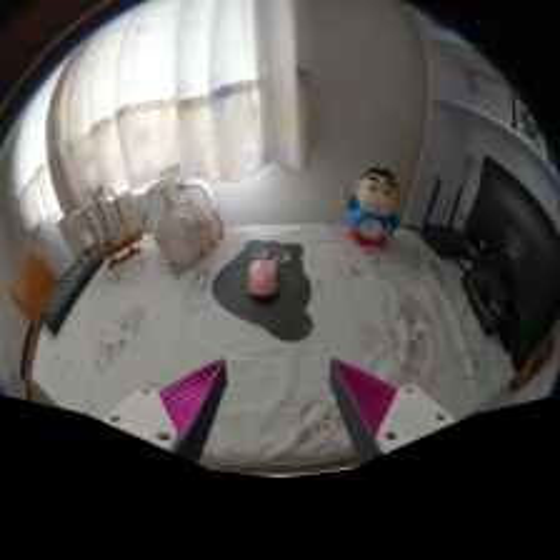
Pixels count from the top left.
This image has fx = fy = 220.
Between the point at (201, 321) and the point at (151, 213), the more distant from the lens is the point at (151, 213).
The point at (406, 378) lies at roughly 32.9 centimeters from the camera.
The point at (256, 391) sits 32.8 centimeters from the camera.
